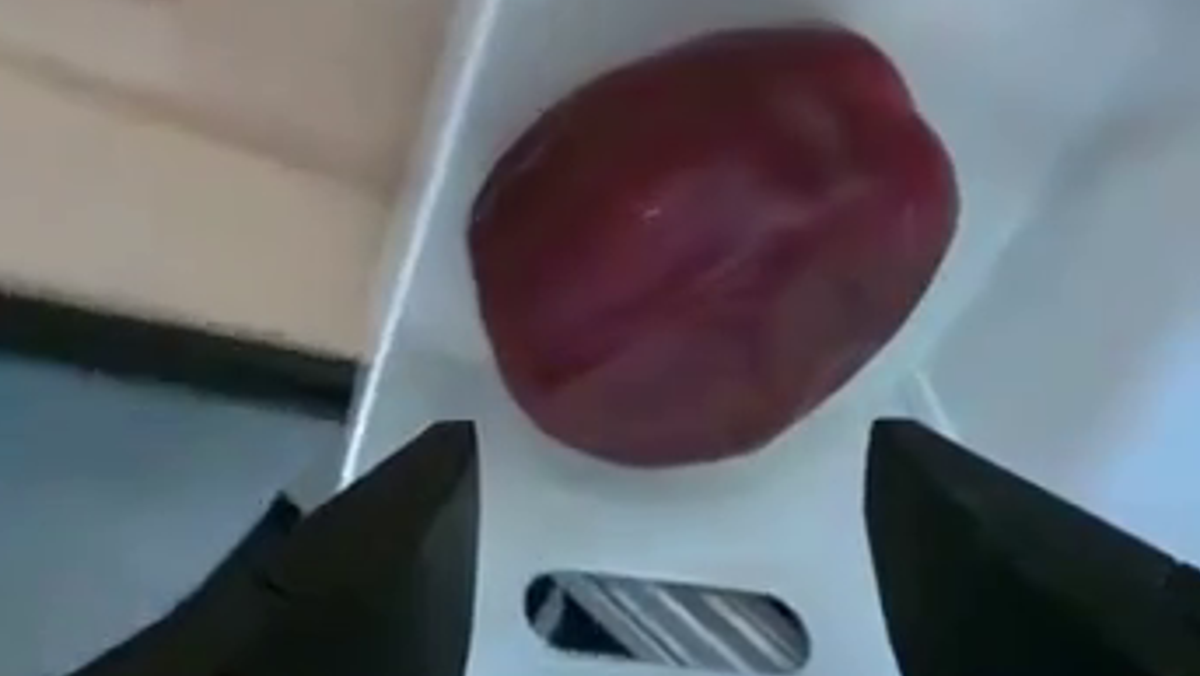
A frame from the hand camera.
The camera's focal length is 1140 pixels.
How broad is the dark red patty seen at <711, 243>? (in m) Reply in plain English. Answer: The dark red patty seen at <711, 243> is approximately 0.079m in width.
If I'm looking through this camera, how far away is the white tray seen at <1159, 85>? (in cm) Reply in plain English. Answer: The white tray seen at <1159, 85> is at a depth of 21.3cm.
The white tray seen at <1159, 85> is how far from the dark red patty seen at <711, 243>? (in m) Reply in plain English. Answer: The direct distance between the dark red patty seen at <711, 243> and the white tray seen at <1159, 85> works out to 0.101m.
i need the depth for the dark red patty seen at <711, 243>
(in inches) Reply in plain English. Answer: In this image, the depth of the dark red patty seen at <711, 243> is roughly 7.0in.
